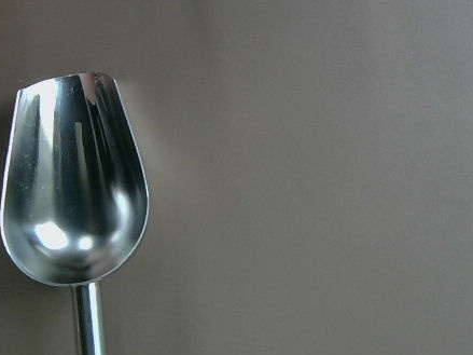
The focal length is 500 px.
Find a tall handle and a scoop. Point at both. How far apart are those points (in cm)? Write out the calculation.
Tall handle: pixel (85, 294), depth ≈ 31.3 cm
Scoop: pixel (73, 196), depth ≈ 33.3 cm
Difference across the image ≈ 6.0 cm
Depth difference = 33.3 − 31.3 = 2.0 cm
Distance = √(difference across the image² + depth difference²) = √(6.0² + 2.0²) = 6.3 cm
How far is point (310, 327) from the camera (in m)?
0.357
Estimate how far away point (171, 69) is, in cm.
36.6
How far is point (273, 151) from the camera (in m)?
0.363
